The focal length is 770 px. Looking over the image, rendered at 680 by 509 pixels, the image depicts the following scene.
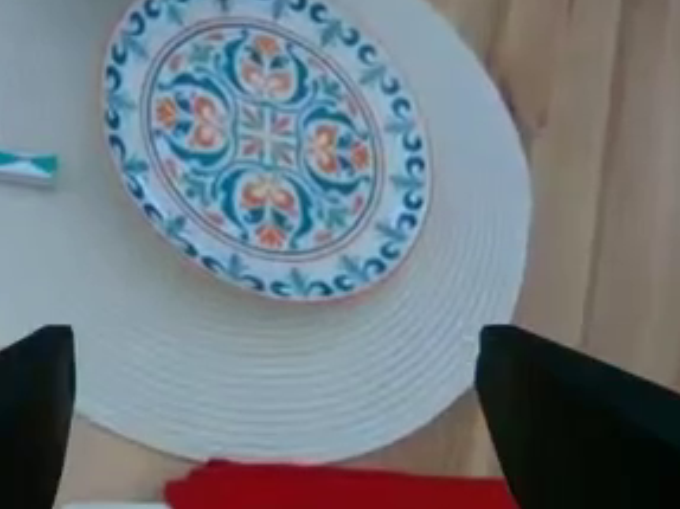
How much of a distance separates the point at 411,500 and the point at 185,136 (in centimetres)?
22.5

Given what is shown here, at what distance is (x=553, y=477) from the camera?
3.70 inches

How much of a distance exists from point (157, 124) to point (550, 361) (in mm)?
354

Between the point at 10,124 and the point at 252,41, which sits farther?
the point at 252,41

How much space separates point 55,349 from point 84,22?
38.3cm

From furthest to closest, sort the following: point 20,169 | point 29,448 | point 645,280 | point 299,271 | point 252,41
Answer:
point 645,280 → point 252,41 → point 299,271 → point 20,169 → point 29,448

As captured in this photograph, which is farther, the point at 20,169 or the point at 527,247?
the point at 527,247

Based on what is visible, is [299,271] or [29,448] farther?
[299,271]

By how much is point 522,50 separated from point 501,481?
1.006 ft

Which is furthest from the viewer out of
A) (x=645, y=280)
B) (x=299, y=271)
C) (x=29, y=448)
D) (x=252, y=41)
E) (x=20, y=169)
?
(x=645, y=280)

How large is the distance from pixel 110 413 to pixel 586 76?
42.2cm

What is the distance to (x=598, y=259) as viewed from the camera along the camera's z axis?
516 millimetres

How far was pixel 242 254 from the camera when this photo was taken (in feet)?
1.32

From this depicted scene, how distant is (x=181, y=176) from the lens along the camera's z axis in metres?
0.41

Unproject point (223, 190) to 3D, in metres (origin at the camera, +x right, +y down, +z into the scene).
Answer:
(-0.065, -0.035, 0.417)

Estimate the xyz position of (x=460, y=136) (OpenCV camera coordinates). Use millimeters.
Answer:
(75, -76, 509)

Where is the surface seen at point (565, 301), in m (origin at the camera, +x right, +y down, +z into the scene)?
(0.132, 0.028, 0.492)

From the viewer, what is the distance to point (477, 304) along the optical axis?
461 mm

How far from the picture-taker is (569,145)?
1.805 ft

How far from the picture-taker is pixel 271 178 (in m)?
0.43

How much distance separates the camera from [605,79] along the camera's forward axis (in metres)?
0.59

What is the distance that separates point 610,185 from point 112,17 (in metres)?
0.34

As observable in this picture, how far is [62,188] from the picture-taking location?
382 mm
